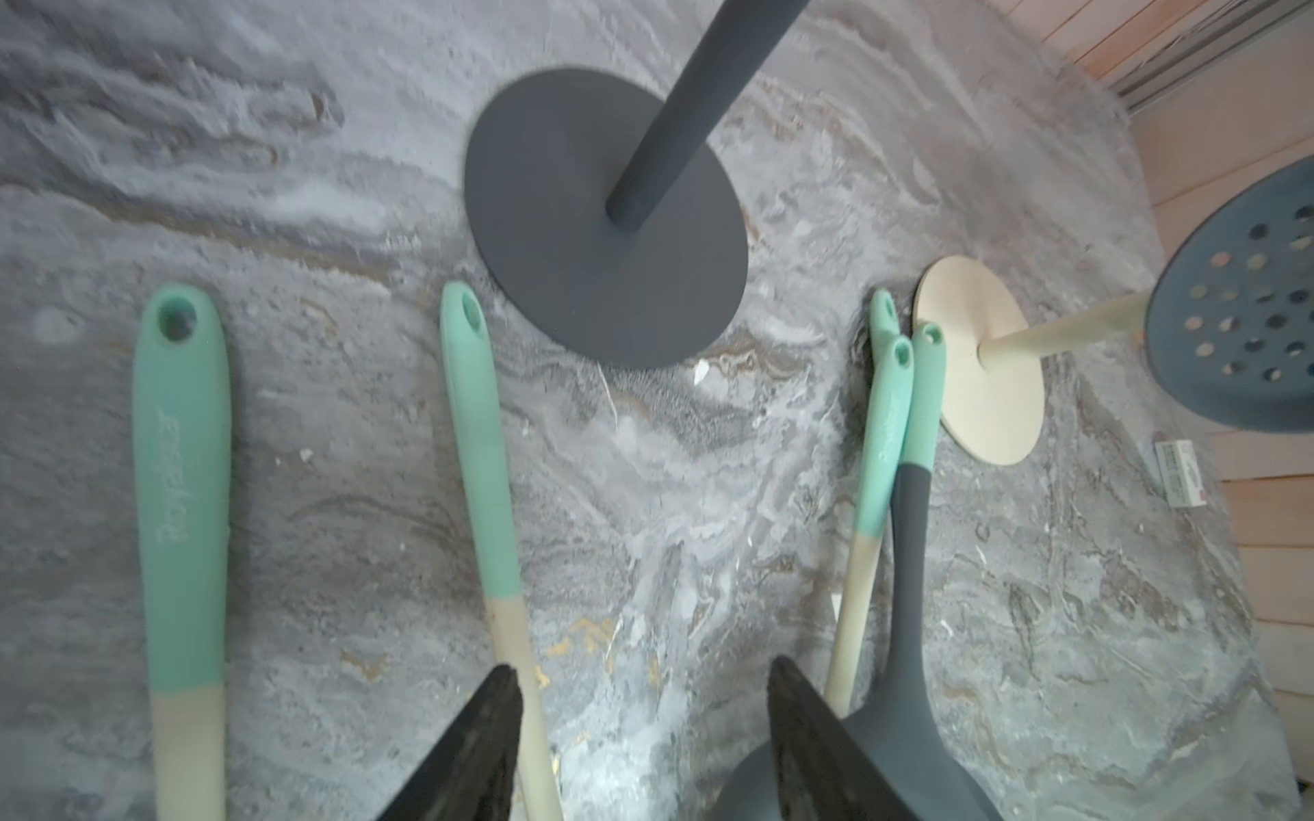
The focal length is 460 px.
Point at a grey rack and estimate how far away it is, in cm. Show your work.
Pixel: (605, 236)
Opposite edges: (471, 130), (733, 188)
Size in the image = √((733 − 471)² + (188 − 130)²) = 268 px
Actual size ≈ 13.2 cm
Distance = focal length × actual size / size in the image = 460 × 13.2 / 268 = 22.7 cm
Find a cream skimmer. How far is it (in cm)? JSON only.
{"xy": [508, 611], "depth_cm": 15.6}
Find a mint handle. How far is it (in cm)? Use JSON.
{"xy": [480, 440], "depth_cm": 16.0}
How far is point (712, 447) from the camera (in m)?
0.215
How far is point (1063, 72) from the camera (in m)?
0.472
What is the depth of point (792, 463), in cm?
23.4
